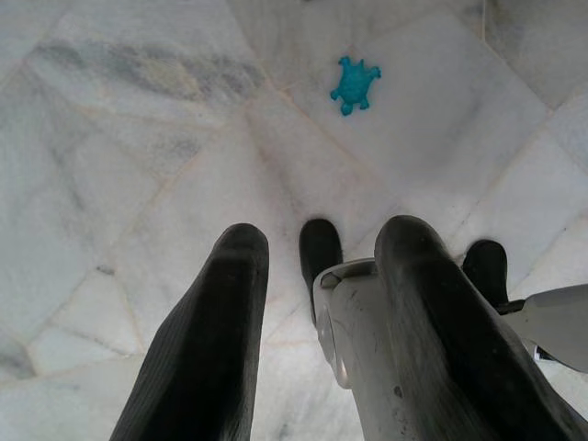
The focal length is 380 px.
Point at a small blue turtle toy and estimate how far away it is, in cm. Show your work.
Pixel: (356, 78)
Edge pixels: (347, 115), (362, 60)
Size in pixels = √((362 - 347)² + (115 - 60)²) = 57 px
Actual size ≈ 9.2 cm
Distance = focal length × actual size / size in pixels = 380 × 9.2 / 57 = 61.3 cm
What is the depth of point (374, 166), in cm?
63.5
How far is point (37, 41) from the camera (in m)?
0.631
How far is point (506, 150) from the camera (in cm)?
64.0
